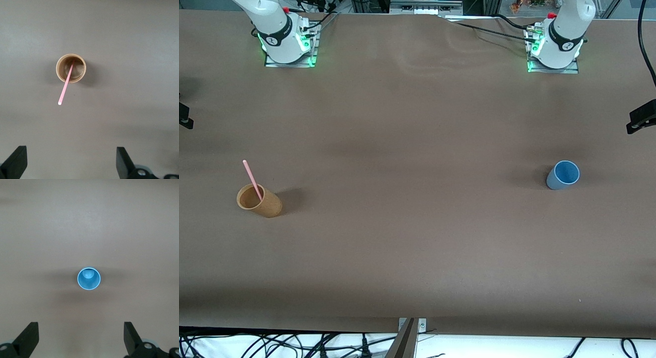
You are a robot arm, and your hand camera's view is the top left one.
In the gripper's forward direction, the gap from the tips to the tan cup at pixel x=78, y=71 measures 38.5 cm.
